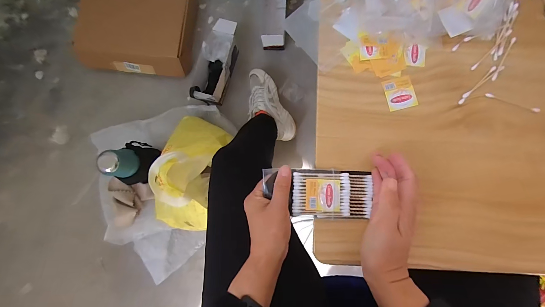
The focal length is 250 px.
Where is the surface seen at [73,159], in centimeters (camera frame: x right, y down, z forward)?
(-75.4, 2.2, 93.8)

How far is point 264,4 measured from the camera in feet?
2.999

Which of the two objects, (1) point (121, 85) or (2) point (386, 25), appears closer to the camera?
(2) point (386, 25)

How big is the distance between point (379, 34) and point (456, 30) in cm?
9.7

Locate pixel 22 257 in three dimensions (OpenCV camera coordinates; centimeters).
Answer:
(-89.1, 37.1, 88.4)

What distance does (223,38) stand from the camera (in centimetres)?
82.0

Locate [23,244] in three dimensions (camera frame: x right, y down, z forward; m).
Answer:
(-0.894, 0.326, 0.889)

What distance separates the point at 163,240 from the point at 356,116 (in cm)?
75.8

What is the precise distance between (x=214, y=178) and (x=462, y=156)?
378 mm

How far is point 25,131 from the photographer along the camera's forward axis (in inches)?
37.49

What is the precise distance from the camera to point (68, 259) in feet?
3.234

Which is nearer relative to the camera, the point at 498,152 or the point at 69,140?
the point at 498,152

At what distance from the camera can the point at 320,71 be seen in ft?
1.124

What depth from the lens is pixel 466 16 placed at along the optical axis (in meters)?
0.333

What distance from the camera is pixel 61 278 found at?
38.19 inches

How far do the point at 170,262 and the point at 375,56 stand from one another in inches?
33.45

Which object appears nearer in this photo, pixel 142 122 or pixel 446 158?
pixel 446 158

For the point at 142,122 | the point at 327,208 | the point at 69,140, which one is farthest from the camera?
the point at 69,140

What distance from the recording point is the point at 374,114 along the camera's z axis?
334 mm

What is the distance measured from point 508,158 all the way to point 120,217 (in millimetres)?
927

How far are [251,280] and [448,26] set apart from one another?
40.4 cm

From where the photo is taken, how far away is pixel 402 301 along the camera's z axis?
0.753ft

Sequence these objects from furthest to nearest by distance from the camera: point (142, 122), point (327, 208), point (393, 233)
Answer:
point (142, 122) → point (327, 208) → point (393, 233)
